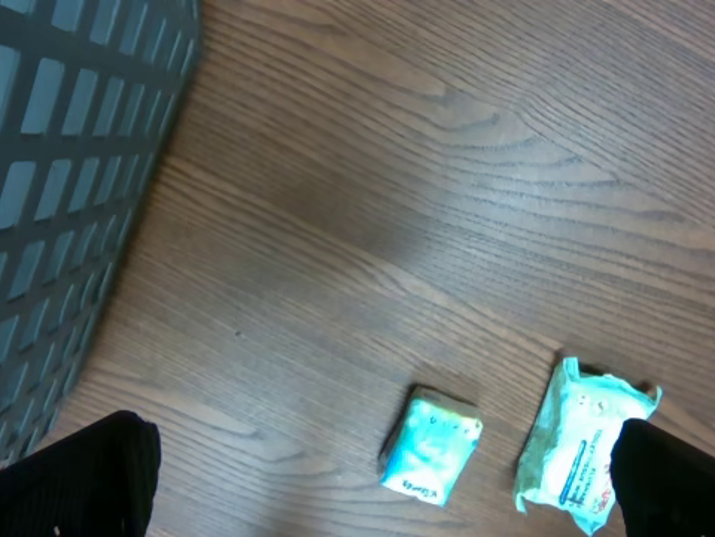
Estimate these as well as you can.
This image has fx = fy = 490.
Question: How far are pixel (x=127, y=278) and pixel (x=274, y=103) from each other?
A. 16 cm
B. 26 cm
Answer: A

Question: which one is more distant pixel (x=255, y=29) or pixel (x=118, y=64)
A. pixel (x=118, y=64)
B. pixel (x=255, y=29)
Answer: B

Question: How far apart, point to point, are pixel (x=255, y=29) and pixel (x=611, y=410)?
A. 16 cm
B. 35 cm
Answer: B

